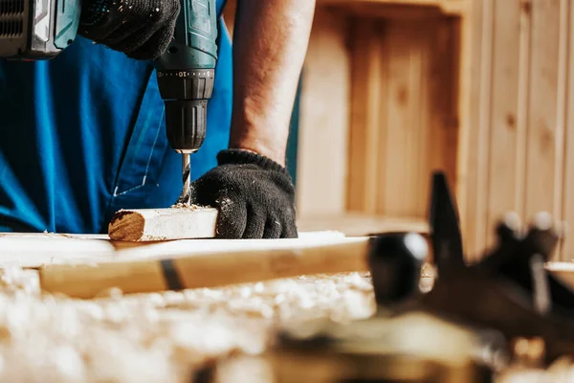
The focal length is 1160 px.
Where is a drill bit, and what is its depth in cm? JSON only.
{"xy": [186, 180], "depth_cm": 138.7}
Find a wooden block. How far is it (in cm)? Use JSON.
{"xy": [163, 224], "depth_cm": 124.7}
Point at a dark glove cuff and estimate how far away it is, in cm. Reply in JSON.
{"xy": [248, 159], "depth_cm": 146.1}
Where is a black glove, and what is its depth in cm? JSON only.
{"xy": [249, 196], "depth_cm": 131.7}
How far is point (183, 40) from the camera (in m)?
1.390
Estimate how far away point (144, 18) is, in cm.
127.5
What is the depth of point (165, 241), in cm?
124.9
